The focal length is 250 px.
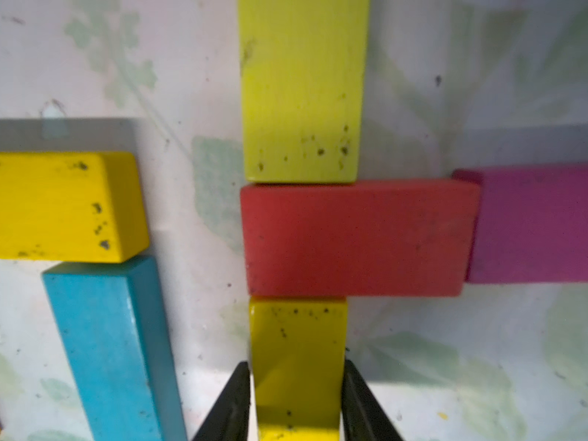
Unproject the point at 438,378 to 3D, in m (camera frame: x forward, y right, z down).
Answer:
(0.095, 0.055, 0.056)

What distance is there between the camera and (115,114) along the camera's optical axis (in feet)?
0.245

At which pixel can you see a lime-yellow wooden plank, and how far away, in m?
[301, 88], 0.059 m

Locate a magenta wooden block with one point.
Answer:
(556, 224)

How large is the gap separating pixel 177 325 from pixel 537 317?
0.423ft

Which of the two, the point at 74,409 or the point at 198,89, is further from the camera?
the point at 74,409

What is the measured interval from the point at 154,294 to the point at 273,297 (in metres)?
0.045

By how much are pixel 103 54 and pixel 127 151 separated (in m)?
0.025

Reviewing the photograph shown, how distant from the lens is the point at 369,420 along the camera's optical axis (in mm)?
65

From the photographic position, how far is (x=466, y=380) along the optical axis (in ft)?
0.312

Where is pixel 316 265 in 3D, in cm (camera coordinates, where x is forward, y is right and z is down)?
(7.0, 0.6, 1.2)

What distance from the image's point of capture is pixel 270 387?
0.265 ft

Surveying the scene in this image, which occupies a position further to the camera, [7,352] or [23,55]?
[7,352]

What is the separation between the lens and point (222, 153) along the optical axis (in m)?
0.077

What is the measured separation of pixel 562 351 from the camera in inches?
3.55

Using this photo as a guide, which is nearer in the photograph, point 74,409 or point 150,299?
point 150,299

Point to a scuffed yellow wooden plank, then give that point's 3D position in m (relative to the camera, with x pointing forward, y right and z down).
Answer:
(296, 337), at (0.075, 0.001, 0.033)

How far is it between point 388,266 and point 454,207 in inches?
0.83

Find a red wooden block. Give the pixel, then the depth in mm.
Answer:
[356,239], 67 mm

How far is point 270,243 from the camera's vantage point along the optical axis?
0.225 ft

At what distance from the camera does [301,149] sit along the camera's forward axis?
0.206 feet
